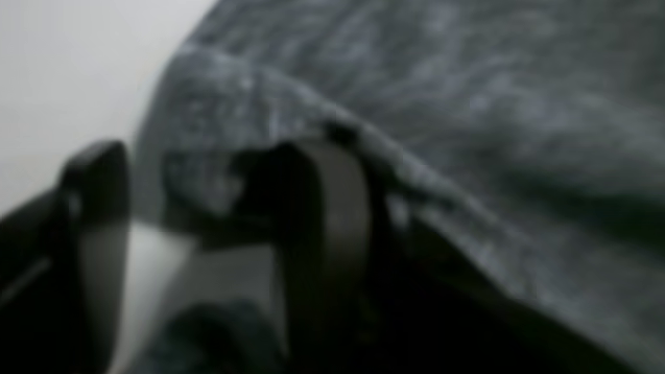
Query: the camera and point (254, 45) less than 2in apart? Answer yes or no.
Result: no
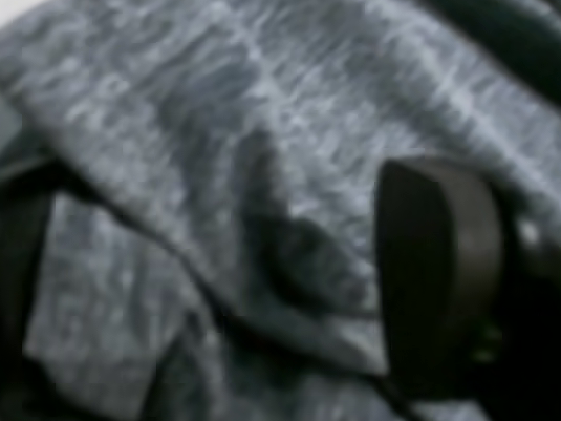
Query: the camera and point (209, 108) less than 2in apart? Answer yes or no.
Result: no
